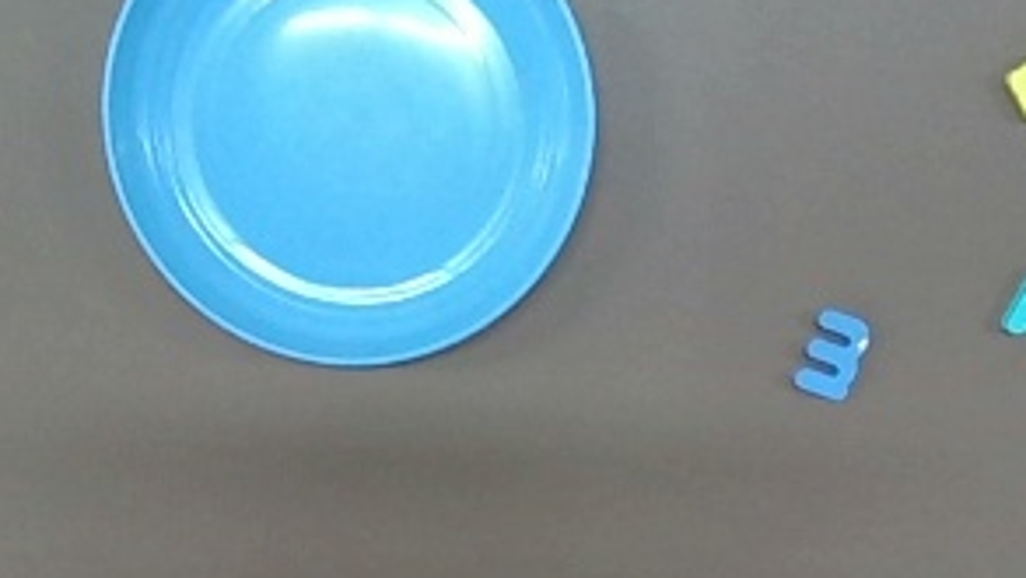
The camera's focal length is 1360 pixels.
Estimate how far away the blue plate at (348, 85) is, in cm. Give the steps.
True size ~ 19.7 cm
Edge pixels: (106, 113), (593, 113)
Size in the image = 593 - 106 = 487 px
Depth = focal length * true size / size in the image = 1360 * 19.7 / 487 = 55.0 cm
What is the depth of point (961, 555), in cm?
61.5
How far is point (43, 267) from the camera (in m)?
0.582
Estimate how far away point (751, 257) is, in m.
0.583
